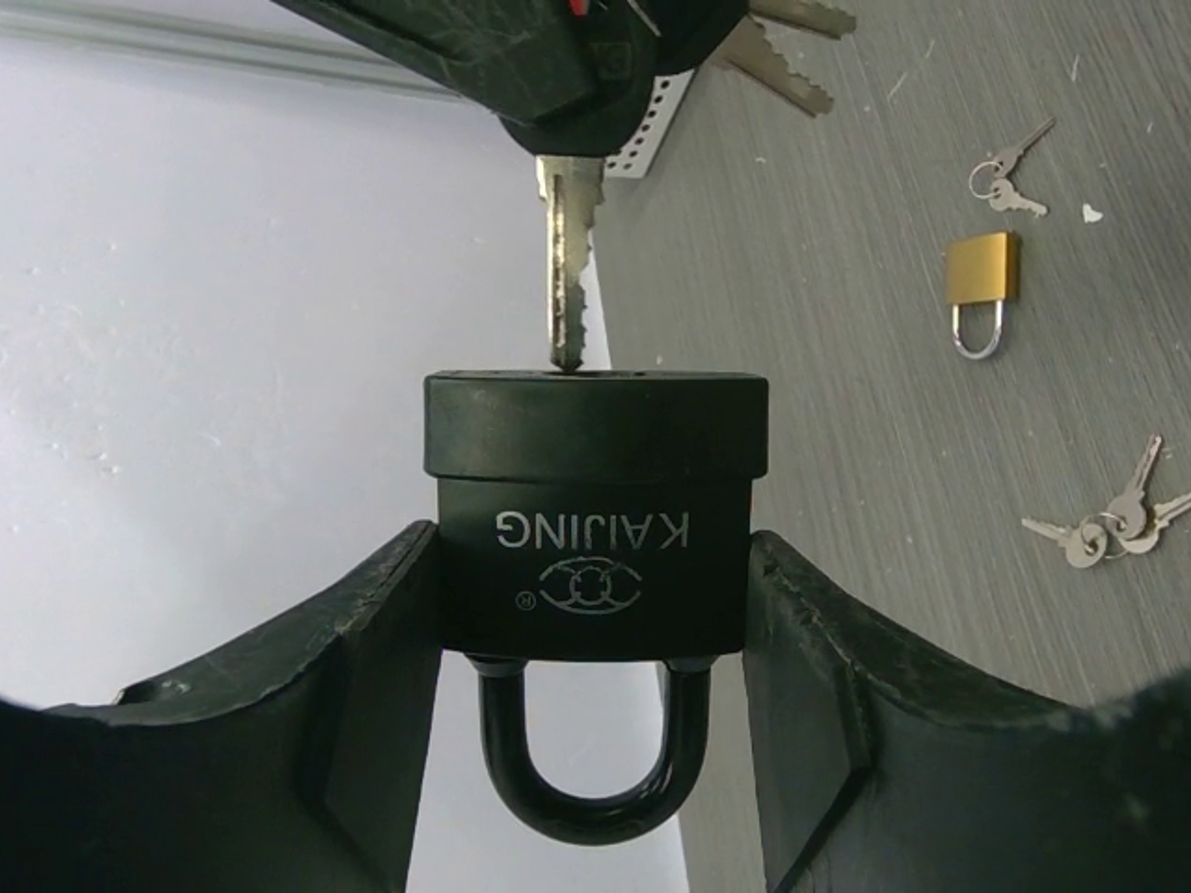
direction to move the brass padlock to reach the key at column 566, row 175, left or right: left
toward the brass padlock, the camera-relative depth direction for the key: farther
